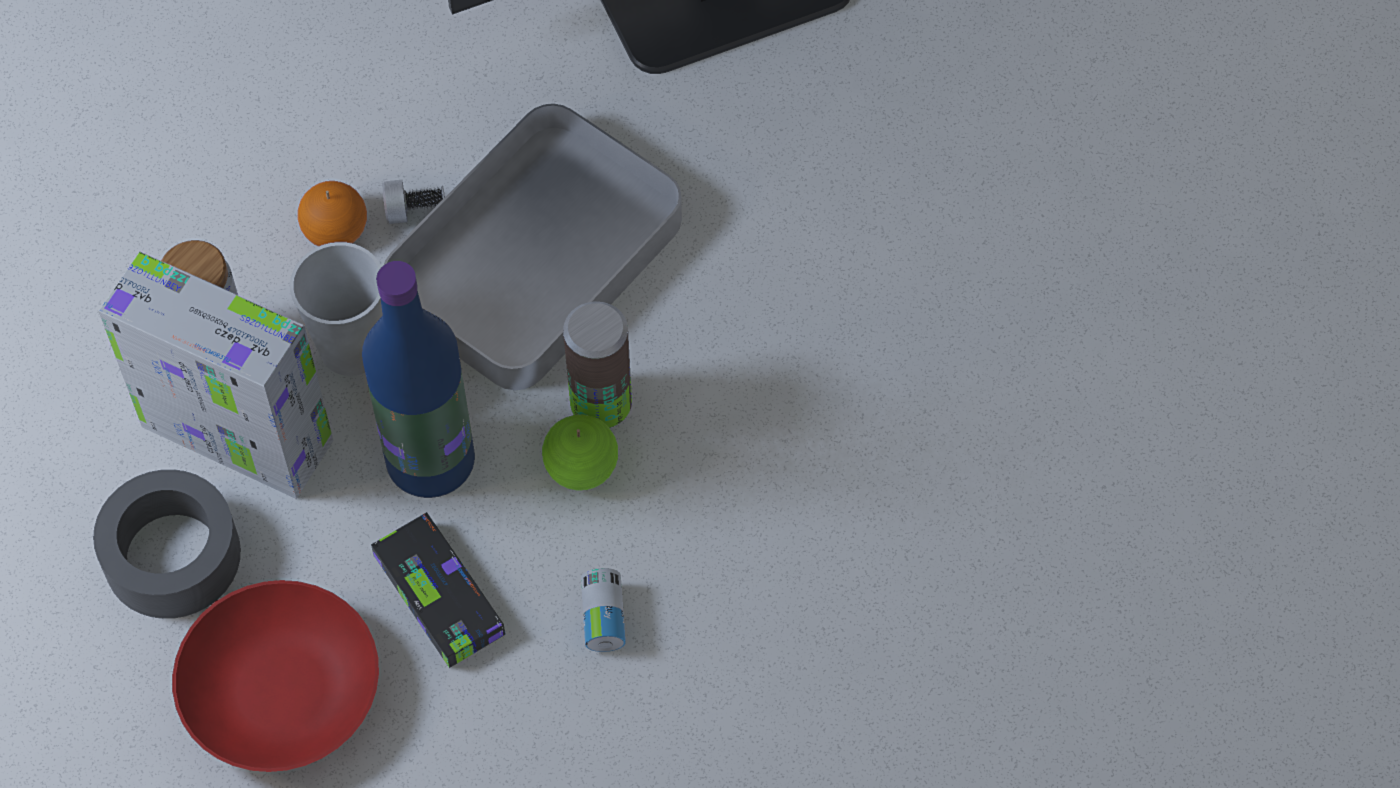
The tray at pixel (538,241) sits 2.58 meters from the camera.
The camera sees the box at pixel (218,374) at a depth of 2.31 meters.
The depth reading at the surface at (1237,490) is 2.47 meters.
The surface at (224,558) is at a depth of 2.39 meters.
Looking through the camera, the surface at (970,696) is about 2.38 meters away.
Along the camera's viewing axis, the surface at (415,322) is 2.26 meters out.
